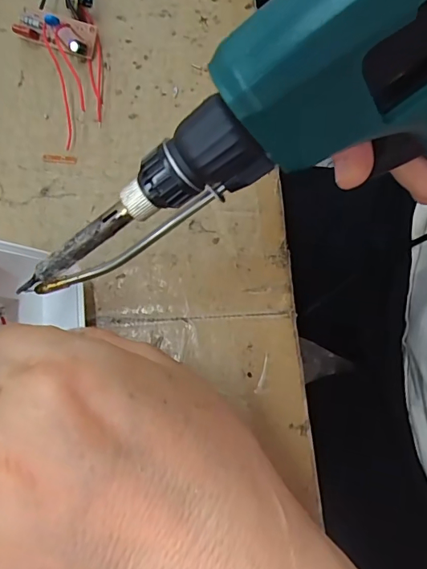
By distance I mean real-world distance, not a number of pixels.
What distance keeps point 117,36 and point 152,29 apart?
0.77 inches

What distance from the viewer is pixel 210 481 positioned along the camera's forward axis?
0.12m

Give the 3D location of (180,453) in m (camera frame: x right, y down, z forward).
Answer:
(-0.009, 0.043, 0.121)

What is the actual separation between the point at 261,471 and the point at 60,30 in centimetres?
23.1

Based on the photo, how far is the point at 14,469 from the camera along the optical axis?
108 millimetres

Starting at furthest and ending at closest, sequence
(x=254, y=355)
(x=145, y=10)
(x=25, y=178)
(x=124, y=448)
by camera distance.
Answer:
(x=145, y=10)
(x=25, y=178)
(x=254, y=355)
(x=124, y=448)

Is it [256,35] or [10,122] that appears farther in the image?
[10,122]

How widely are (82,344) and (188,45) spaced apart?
18.9 cm

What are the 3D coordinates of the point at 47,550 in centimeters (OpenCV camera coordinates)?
(-3.9, 6.2, 11.2)

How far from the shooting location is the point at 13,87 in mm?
237

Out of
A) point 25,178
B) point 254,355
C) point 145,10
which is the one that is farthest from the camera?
point 145,10

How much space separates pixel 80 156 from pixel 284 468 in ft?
0.55

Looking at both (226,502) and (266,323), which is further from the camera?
(266,323)

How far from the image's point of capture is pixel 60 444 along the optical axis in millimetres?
108

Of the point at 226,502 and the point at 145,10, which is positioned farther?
the point at 145,10

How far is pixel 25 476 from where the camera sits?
0.355ft

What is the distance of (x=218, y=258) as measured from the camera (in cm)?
20.9

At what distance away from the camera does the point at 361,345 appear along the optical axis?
44.7 cm

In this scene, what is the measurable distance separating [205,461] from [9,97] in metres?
0.21

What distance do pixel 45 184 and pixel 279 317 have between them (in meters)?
0.13

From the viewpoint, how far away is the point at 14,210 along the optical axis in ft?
0.71

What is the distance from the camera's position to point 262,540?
12.5 cm

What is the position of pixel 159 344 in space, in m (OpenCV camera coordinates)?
(-0.023, 0.025, 0.199)
